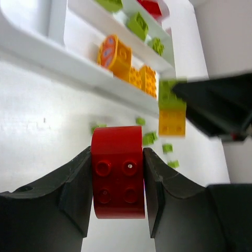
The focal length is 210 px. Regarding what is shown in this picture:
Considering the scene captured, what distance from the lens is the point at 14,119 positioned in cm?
20.4

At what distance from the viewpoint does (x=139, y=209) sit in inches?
4.96

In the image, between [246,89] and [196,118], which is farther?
[196,118]

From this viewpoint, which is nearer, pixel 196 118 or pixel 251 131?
pixel 251 131

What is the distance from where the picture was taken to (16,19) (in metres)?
0.224

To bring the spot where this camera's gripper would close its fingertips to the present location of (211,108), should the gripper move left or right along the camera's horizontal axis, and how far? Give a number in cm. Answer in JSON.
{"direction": "right", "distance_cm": 9.0}

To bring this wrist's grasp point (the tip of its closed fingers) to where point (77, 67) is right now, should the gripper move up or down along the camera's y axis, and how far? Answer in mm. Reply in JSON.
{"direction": "up", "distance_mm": 86}

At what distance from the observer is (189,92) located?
0.703 ft

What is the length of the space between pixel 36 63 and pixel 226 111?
8.36 inches

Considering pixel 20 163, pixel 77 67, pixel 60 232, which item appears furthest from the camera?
pixel 77 67

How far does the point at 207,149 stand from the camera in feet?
1.903

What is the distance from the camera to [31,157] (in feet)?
0.682

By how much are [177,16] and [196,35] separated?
138 mm

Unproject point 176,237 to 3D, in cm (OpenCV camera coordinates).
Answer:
(1.5, 3.3, 6.1)

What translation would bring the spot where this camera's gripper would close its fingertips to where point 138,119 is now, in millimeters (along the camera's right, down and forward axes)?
(24, -29, 201)

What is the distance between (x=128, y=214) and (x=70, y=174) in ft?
0.183

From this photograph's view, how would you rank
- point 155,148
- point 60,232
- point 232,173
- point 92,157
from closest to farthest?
point 60,232 < point 92,157 < point 155,148 < point 232,173

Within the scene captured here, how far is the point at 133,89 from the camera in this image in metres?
0.301

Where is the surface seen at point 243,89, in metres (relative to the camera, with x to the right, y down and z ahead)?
(0.122, -0.039, 0.210)

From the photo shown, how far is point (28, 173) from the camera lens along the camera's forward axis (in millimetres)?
202

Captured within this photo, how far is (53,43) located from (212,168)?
1.754 ft

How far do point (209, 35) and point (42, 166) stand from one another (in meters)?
0.801

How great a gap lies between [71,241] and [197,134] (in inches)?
20.19

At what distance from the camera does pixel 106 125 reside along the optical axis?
29.7 cm

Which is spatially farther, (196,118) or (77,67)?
(196,118)

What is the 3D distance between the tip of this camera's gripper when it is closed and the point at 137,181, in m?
0.030

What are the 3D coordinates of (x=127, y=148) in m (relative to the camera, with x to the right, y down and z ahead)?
(0.001, 0.014, 0.129)
